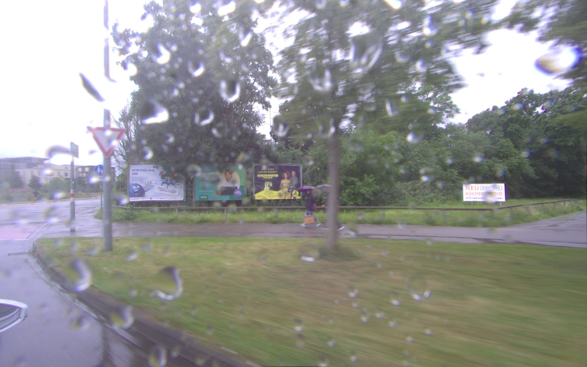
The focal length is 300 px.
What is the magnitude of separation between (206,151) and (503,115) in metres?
38.6

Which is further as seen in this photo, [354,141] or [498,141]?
[498,141]

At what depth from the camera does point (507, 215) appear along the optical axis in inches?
556

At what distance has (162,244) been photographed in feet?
29.1

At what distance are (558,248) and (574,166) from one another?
160ft

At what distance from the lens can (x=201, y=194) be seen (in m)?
21.9

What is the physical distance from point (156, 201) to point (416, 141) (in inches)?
1078

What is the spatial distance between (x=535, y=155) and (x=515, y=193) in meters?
11.3

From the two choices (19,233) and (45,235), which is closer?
(45,235)

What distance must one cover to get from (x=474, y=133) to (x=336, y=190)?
37.1 m

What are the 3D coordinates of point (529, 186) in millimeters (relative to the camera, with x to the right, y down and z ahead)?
(33088, -367, 42116)

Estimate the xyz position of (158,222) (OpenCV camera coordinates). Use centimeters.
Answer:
(-663, 158, 1466)

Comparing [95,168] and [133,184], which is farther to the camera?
[133,184]

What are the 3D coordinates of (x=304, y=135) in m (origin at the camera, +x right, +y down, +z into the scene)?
(0.26, -1.26, 7.38)

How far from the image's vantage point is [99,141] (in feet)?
24.0

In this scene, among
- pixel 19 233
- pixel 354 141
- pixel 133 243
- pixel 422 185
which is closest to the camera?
pixel 133 243

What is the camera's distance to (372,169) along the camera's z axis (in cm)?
2388

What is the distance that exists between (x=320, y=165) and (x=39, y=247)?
17669 millimetres

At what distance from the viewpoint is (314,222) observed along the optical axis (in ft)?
40.8

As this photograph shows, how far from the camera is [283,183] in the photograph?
913 inches

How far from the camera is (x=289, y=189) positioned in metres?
23.3

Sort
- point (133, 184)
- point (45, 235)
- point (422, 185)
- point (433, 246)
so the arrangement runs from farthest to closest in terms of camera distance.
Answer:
point (422, 185) > point (133, 184) > point (45, 235) > point (433, 246)

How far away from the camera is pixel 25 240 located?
33.6 feet
